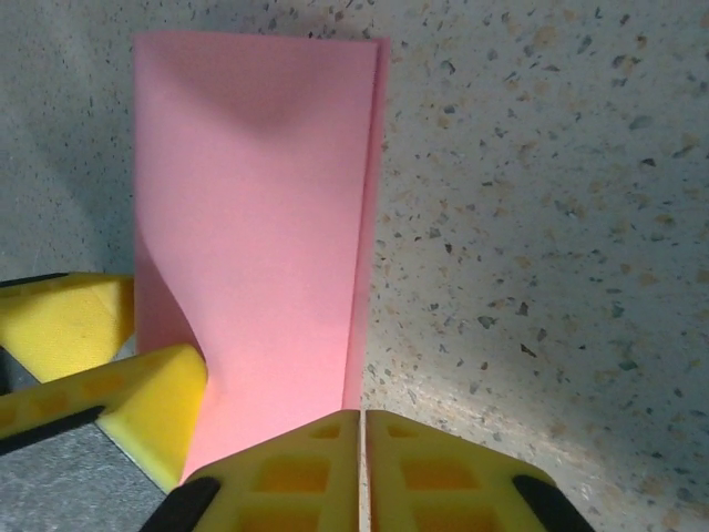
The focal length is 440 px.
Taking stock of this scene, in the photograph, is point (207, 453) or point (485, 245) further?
point (207, 453)

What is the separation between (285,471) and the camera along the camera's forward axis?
2.84 inches

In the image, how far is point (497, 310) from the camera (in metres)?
0.108

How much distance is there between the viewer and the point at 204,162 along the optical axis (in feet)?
0.427

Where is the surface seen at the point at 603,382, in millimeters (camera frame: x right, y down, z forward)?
(55, 25, 96)

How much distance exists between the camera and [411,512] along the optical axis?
0.187 ft

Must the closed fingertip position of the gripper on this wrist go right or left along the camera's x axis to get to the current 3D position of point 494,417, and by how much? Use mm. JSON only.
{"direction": "right", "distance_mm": 34}

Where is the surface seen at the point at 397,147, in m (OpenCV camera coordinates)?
(0.011, -0.034, 0.121)

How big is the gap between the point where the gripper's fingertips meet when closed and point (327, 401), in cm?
4.8

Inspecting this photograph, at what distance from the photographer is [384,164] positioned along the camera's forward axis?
4.87 inches

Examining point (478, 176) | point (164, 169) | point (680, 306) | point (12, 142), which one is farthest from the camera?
point (12, 142)

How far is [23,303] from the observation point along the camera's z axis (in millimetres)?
167

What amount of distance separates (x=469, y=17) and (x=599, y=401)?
0.096m

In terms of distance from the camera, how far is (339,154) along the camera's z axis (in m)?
0.126

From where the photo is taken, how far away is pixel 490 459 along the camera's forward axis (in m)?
0.068

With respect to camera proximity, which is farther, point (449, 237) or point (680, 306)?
point (449, 237)

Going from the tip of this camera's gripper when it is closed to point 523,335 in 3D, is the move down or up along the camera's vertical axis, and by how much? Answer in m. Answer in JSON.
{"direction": "up", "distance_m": 0.019}

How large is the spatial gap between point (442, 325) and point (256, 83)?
0.087 metres

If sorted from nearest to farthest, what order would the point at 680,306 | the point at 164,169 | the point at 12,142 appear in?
the point at 680,306 → the point at 164,169 → the point at 12,142

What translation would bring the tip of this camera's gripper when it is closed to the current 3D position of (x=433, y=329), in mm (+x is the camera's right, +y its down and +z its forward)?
(20, -18, 27)

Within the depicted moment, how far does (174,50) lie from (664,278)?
0.453ft

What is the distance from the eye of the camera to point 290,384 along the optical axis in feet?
0.457

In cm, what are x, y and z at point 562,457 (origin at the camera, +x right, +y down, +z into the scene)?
(4.9, 4.4, 10.2)

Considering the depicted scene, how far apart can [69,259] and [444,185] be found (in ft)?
0.830

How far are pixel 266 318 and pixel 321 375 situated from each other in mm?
25

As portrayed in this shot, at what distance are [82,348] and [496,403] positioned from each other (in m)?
0.169

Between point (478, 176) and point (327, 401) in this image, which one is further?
point (327, 401)
